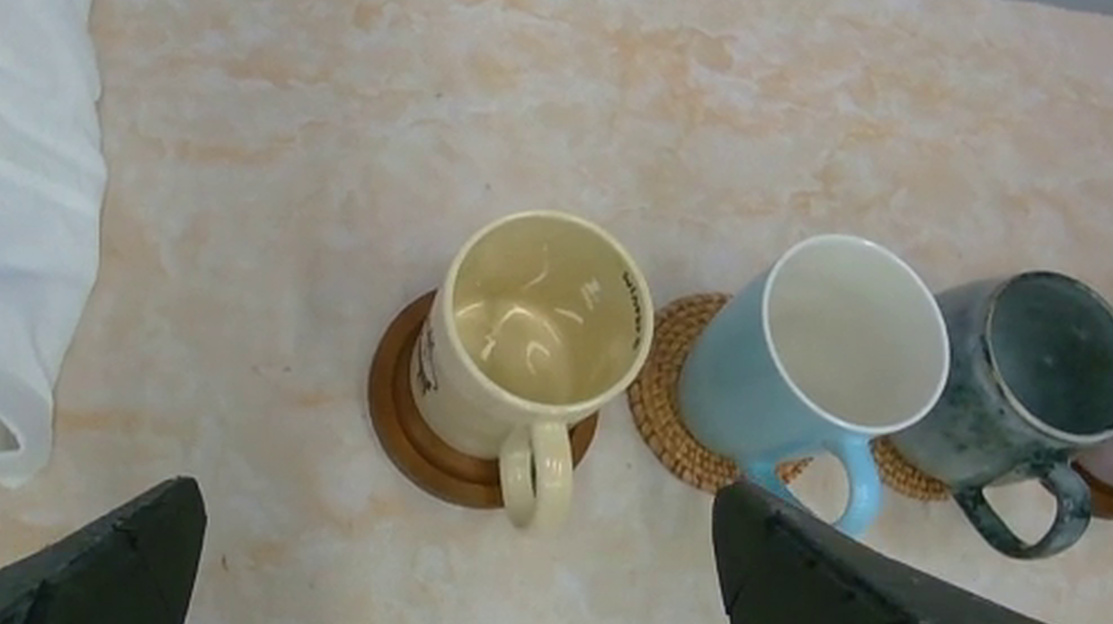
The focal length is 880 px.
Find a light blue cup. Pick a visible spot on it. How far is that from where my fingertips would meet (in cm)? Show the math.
Where the fingertips would meet: at (458, 504), depth ≈ 14.9 cm
Light blue cup: at (825, 357), depth ≈ 40.2 cm
Ahead = object depth − fingertip depth = 40.2 − 14.9 = 25.3 cm
Right of the fingertips ≈ 17.0 cm
Down from the fingertips ≈ -3.5 cm
Total distance = √(ahead² + right² + down²) = √(25.3² + 17.0² + (-3.5)²) = 30.7 cm
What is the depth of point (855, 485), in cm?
33.3
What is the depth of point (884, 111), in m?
0.525
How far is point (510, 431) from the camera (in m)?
0.342
